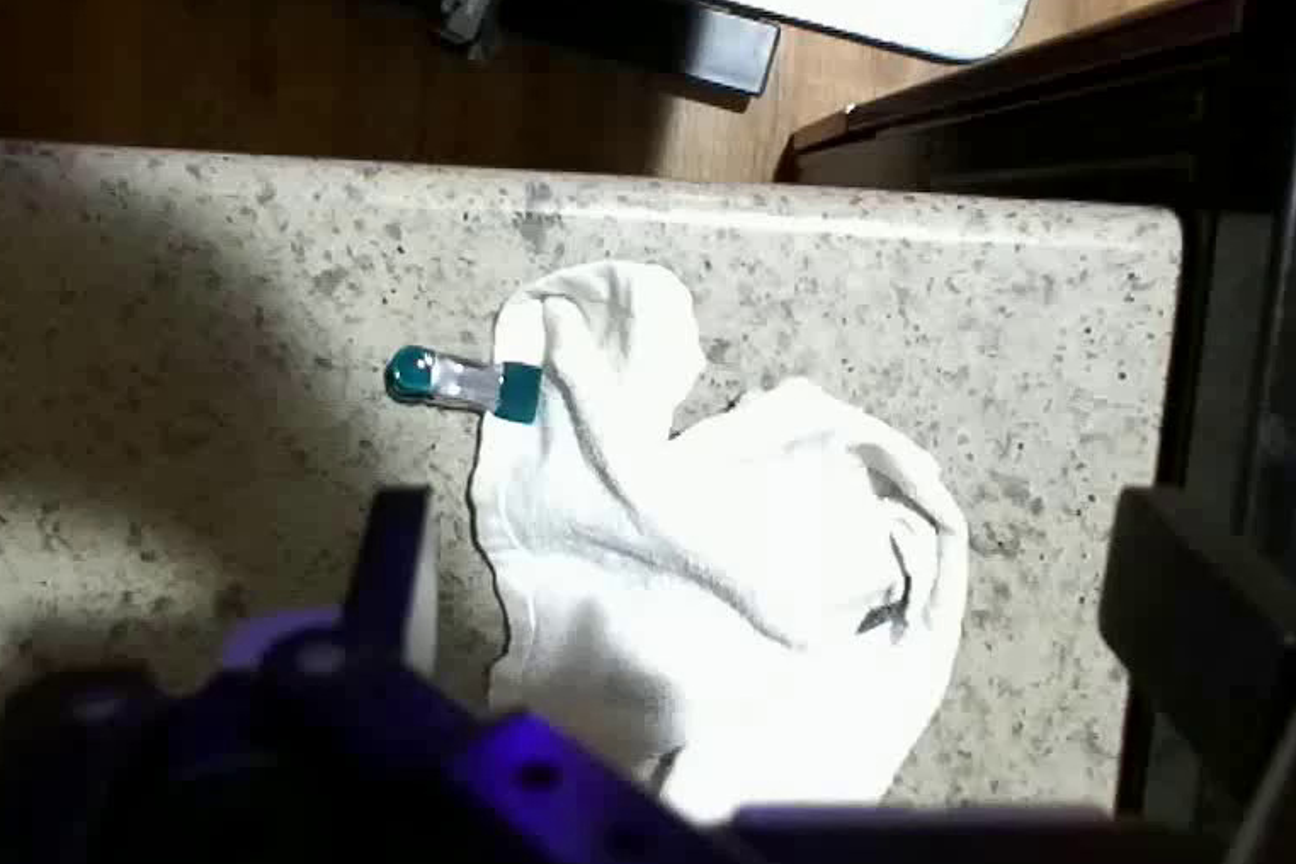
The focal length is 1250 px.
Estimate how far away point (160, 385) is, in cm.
46.5
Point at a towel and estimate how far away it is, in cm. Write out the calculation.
Location: (730, 558)
Endpoints: (480, 432), (942, 693)
Apparent size = sqrt((942 - 480)**2 + (693 - 432)**2) = 531 px
True size ~ 19.4 cm
Distance from the camera = focal length * true size / apparent size = 1250 * 19.4 / 531 = 45.7 cm
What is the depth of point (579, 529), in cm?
44.1
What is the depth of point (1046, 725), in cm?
48.1
